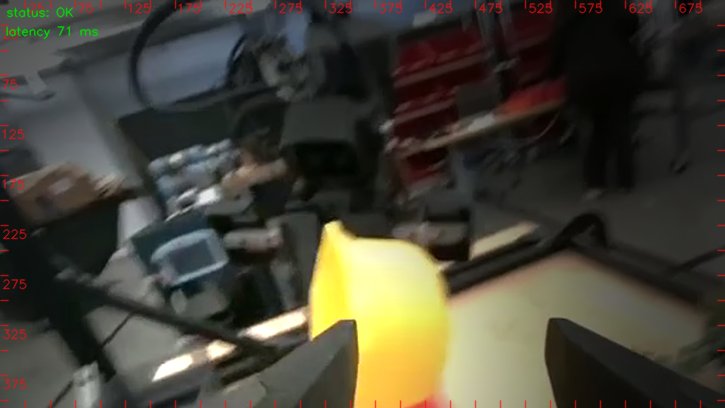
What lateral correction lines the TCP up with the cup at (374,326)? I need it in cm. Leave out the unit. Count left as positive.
2.1
